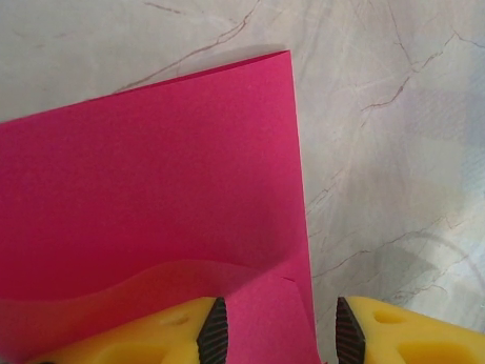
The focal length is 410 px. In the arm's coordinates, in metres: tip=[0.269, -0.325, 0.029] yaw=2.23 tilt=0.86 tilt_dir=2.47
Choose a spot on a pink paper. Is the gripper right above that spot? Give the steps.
Pink paper: at (136, 181)
Spot straight below the gripper: (249, 300)
Gap right in the image ≈ -0.026 m
Gap up in the image ≈ 0.037 m
Image right, in the arm's axes = (cos(yaw), sin(yaw)) = (cos(2.23), sin(2.23)) = (-0.612, 0.790)
Image up, in the arm's axes = (-sin(yaw), cos(yaw)) = (-0.790, -0.612)
Move = gap right × image right + gap up × image up = -0.026 × (-0.612, 0.790) + 0.037 × (-0.790, -0.612) = (-0.013, -0.043) m
Goal = tip + move = (0.269, -0.325) + (-0.013, -0.043) = (0.256, -0.368) m
Length of the move = √((-0.013)² + (-0.043)²) = 0.045 m
Lined up (within 0.02 m)? 0.045 ≥ 0.02, so no
